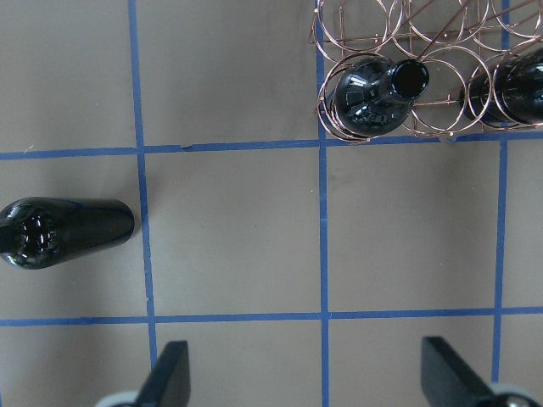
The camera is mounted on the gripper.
Please estimate how far the surface at column 378, row 93 lies from the surface at column 369, row 61. Give it in inches.
2.2 inches.

Please estimate how far the surface at column 117, row 356 lies from the surface at column 165, row 239. Give it in inches.
7.4 inches.

Please estimate how far the surface at column 72, row 167 lies from the surface at column 282, row 227. Give it in inches.
11.7 inches.

Need the closer of the surface at column 165, row 239 and the surface at column 378, row 93 to the camera.
The surface at column 378, row 93.

Quick one: depth of the surface at column 117, row 356? Give it in inches.
22.2 inches.

Need depth of the surface at column 282, row 227 from the camera. Give it in inches.
21.1 inches.

At what distance from the camera does the surface at column 72, row 167 appear? Give it in inches.
21.1 inches.

